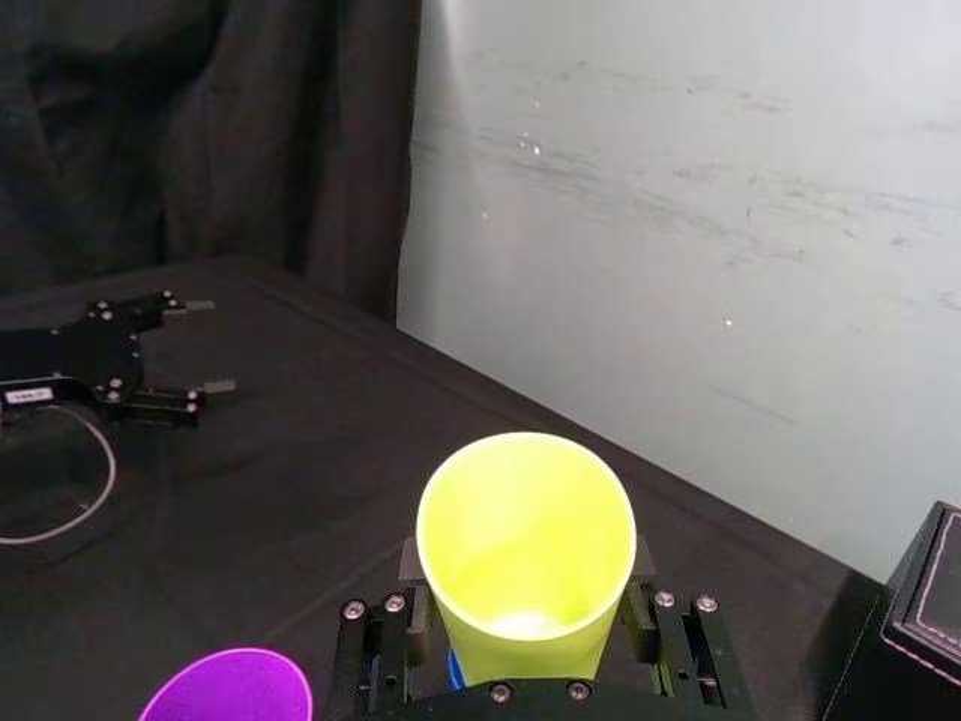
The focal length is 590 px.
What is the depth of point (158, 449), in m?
0.48
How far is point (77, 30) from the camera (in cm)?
63.1
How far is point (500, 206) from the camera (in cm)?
87.9
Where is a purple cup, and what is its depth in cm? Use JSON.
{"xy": [237, 684], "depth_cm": 25.2}
